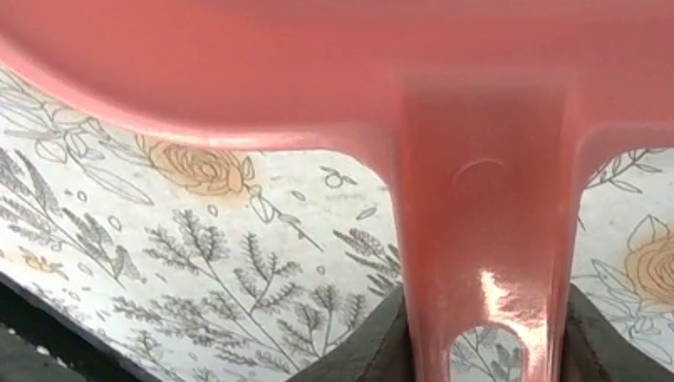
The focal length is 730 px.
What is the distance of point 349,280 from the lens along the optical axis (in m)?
0.234

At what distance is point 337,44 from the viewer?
0.348 feet

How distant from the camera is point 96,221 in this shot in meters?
0.244

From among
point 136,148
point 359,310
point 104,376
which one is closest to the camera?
point 136,148

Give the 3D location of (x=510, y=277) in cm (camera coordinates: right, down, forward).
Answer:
(2.5, 1.3, 10.4)

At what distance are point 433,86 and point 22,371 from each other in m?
0.312

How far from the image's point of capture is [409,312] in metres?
0.113

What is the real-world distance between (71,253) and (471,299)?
7.43 inches

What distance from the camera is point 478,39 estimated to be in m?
0.101

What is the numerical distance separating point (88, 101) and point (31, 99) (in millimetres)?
116

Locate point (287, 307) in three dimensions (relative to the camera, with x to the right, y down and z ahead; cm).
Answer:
(-1.6, 4.0, 25.8)

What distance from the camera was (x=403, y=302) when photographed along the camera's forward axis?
0.127 m

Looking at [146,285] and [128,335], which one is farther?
[128,335]

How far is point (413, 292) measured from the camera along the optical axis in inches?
4.33

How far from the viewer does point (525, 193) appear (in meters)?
0.097

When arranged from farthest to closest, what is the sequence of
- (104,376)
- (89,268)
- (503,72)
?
1. (104,376)
2. (89,268)
3. (503,72)

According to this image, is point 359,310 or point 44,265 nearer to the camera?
point 359,310

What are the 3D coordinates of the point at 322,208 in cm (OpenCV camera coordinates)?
(-0.3, 0.5, 20.9)

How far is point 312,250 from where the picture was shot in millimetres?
227

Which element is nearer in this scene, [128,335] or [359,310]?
[359,310]

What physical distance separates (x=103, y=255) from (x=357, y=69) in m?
0.179

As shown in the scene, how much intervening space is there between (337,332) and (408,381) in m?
0.156

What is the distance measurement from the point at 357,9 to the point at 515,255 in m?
0.043
